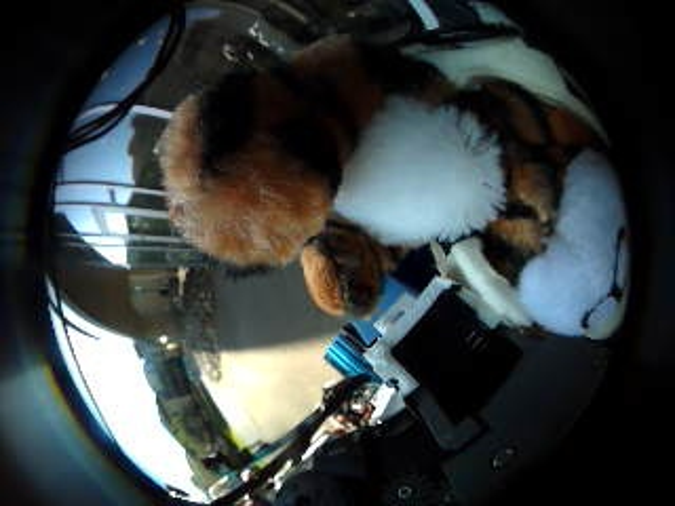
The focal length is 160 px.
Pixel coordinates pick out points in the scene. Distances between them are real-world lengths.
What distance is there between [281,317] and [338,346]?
145.3 centimetres

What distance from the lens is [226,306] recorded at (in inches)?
105.02

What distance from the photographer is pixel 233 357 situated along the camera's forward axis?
264.6 cm

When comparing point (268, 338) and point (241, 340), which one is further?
point (241, 340)

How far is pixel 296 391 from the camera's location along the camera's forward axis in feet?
5.215

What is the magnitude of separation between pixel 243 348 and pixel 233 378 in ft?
5.768

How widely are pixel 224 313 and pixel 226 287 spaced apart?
2.053 ft

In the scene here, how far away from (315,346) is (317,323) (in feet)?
0.886

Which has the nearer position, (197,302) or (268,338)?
(268,338)

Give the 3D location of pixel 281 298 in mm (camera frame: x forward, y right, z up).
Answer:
(1733, -627, -563)

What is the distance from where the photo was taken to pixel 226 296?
2650mm

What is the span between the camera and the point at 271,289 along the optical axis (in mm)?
1839

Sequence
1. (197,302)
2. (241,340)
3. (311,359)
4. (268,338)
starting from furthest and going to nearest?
(197,302) > (241,340) > (268,338) > (311,359)

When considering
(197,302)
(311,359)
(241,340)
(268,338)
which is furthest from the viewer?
(197,302)

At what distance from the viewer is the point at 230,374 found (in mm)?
2838

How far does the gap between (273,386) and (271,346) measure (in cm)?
80.8

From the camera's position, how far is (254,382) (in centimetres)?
218.5

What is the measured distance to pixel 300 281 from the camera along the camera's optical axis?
5.169ft

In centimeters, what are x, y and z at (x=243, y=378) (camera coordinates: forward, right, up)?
(243.8, -194.2, -270.7)

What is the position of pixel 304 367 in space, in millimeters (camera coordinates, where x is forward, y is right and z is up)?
(1523, -357, -1334)

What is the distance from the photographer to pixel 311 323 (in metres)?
1.484

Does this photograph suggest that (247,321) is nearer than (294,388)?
No

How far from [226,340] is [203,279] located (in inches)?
75.78
